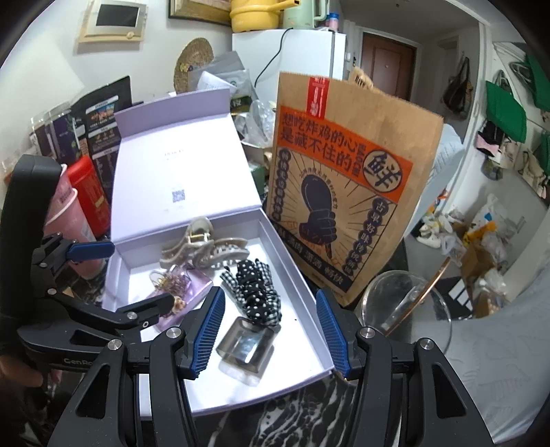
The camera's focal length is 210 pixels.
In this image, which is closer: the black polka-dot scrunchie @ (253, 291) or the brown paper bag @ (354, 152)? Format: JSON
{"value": "brown paper bag"}
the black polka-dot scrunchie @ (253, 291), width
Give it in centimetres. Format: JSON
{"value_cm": 4}
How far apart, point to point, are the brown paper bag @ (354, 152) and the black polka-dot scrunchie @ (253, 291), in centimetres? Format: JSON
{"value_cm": 16}
